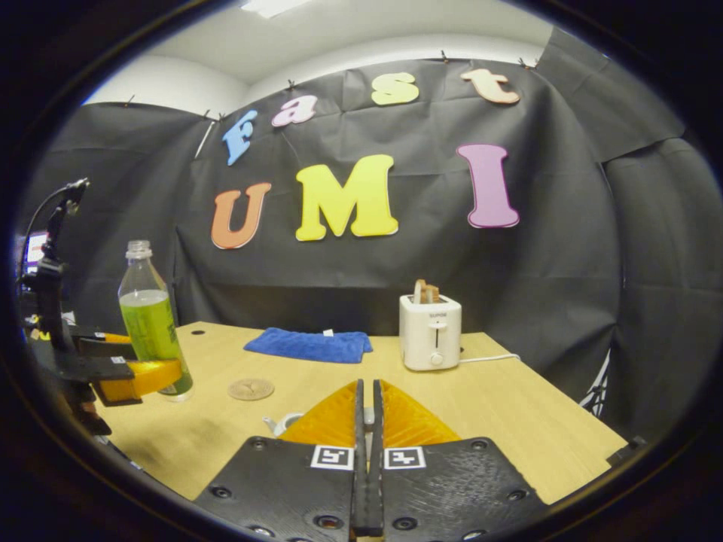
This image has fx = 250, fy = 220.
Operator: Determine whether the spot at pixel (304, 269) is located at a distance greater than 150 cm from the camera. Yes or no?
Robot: no
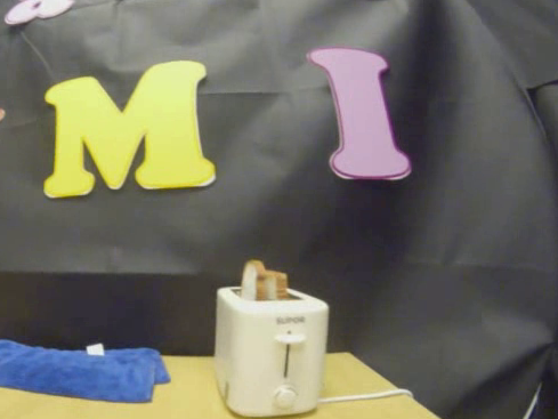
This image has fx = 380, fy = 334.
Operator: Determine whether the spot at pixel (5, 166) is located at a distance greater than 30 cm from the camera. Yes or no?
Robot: yes
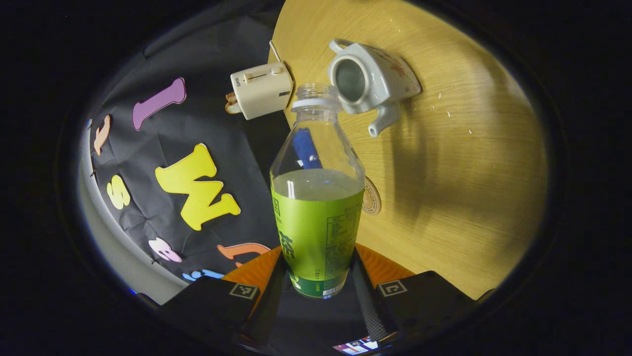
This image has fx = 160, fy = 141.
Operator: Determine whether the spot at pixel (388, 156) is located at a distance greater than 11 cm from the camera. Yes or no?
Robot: yes
